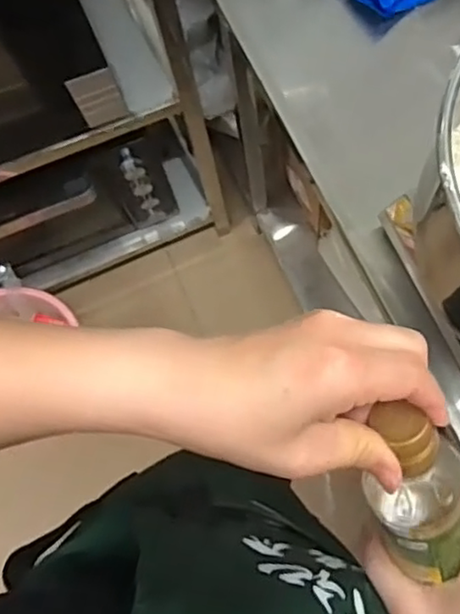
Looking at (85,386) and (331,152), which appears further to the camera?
(331,152)

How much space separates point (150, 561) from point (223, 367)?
0.350 feet

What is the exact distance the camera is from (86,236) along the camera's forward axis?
4.455ft

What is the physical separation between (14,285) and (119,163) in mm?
350

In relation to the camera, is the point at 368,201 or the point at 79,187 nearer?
the point at 368,201

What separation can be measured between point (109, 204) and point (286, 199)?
386 mm

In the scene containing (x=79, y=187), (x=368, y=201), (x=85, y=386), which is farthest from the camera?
(x=79, y=187)

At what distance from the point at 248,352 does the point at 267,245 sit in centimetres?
129.8

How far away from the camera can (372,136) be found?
710mm

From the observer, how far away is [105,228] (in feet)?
4.419

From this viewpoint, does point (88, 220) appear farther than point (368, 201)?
Yes

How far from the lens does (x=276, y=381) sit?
27.4 cm

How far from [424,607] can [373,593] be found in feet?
0.099

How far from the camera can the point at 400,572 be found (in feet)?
1.266

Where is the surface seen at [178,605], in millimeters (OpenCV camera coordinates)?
(-20, 125, 297)

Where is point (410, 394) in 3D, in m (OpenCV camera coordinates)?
(0.083, 0.039, 0.288)

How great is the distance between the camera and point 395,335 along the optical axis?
0.295 metres

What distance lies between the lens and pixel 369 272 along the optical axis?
688mm

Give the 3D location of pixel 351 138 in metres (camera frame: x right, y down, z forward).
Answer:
(0.142, -0.199, 0.713)

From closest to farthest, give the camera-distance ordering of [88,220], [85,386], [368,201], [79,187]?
[85,386] → [368,201] → [79,187] → [88,220]

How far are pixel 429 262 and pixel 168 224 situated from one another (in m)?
0.948

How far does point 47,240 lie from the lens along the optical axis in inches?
52.21

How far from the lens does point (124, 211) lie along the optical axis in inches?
51.11
